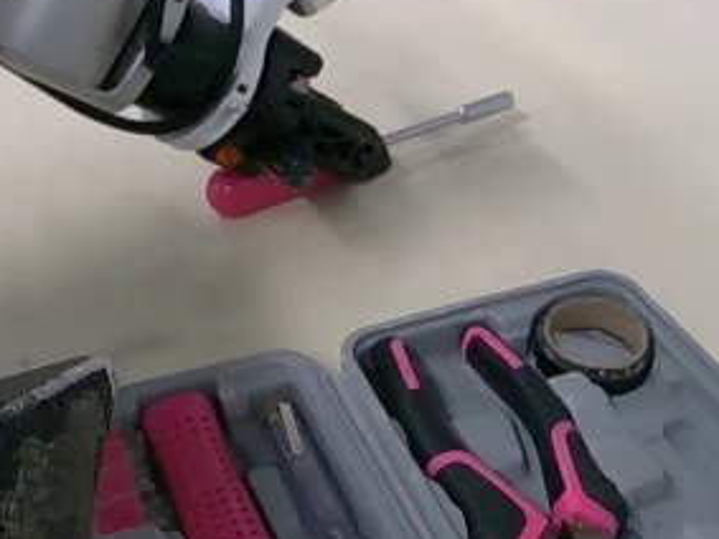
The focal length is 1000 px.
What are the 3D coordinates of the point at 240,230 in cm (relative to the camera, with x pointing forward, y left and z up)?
(42.7, 5.1, 1.6)

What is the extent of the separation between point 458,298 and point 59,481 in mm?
310

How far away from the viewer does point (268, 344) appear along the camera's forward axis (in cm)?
36.6

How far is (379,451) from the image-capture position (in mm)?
299

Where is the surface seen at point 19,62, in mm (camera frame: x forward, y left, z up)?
(347, 117, 71)

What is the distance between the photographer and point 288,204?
0.441m

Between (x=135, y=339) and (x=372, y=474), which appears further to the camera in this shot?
(x=135, y=339)

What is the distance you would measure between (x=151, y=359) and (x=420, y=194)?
0.501 ft

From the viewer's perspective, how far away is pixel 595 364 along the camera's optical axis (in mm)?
339

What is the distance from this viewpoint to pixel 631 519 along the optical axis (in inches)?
11.20

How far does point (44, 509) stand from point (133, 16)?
0.300m

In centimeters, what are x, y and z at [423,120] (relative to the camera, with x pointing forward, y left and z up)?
(50.9, -3.2, 7.5)

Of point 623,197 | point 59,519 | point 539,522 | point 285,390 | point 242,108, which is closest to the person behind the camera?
point 59,519

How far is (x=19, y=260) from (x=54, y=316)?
0.147 ft

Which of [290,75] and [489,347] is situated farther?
[290,75]

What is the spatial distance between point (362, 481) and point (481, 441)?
0.044 m

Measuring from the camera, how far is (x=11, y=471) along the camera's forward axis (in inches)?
2.92

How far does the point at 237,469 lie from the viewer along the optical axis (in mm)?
304

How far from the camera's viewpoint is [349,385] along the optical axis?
1.065 feet

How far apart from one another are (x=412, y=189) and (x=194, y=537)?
221 millimetres

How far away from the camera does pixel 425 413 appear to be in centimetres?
31.1

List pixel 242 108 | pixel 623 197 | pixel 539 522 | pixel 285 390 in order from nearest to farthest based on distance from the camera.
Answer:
pixel 539 522
pixel 285 390
pixel 242 108
pixel 623 197

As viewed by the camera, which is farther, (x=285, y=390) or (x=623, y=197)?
(x=623, y=197)
